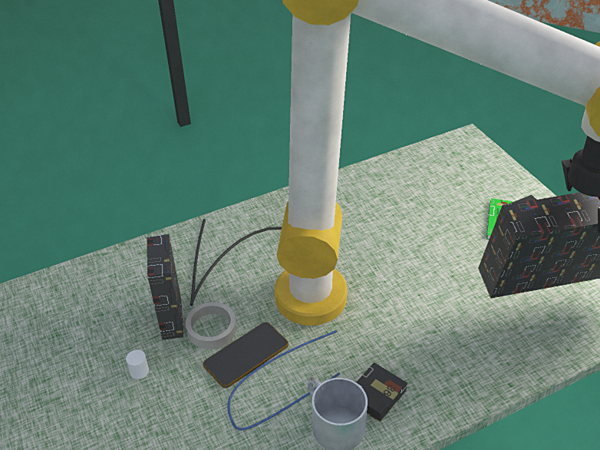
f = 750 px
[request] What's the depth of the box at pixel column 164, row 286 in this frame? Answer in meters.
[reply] about 1.32 metres
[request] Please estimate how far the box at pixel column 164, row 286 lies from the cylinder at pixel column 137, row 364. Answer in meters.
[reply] about 0.15 metres
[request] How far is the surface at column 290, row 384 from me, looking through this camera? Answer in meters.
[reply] about 1.34 metres
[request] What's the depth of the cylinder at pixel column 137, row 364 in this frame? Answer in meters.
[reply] about 1.32 metres
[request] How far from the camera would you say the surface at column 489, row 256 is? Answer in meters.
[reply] about 1.31 metres
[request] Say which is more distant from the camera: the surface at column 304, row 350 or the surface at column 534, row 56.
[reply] the surface at column 304, row 350
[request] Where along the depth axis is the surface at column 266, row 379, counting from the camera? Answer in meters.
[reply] about 1.35 metres
